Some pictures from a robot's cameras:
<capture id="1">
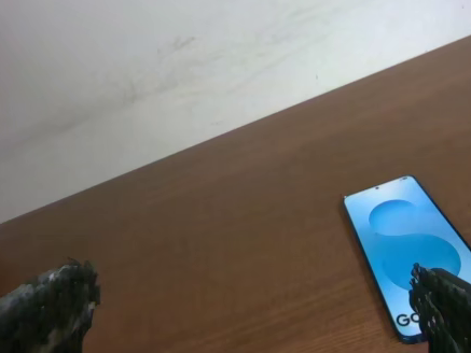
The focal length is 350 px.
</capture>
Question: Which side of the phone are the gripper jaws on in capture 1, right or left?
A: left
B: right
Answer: A

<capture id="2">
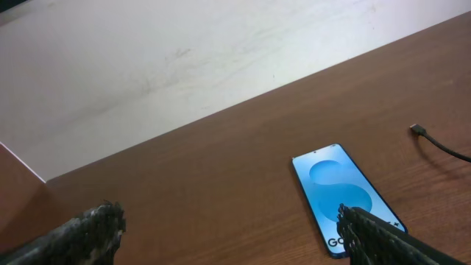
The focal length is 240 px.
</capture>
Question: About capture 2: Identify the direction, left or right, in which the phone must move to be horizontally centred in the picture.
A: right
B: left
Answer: B

